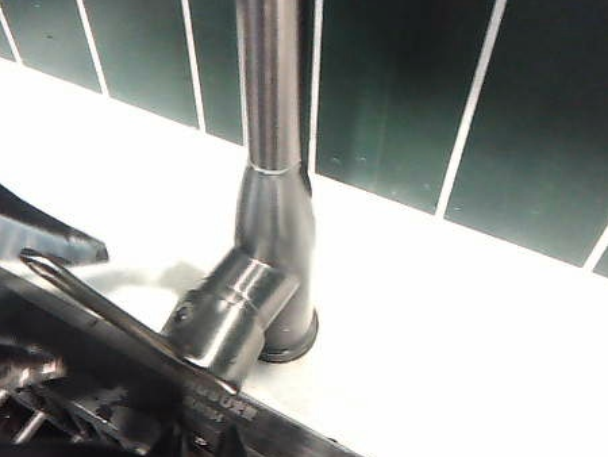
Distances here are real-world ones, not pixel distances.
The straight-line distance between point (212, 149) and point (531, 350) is 22 centimetres.
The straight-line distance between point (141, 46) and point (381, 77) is 15 centimetres.
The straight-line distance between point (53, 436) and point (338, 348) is 19 centimetres.
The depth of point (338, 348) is 36 centimetres.
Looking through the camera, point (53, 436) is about 39 centimetres away.
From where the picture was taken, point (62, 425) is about 38 centimetres away.
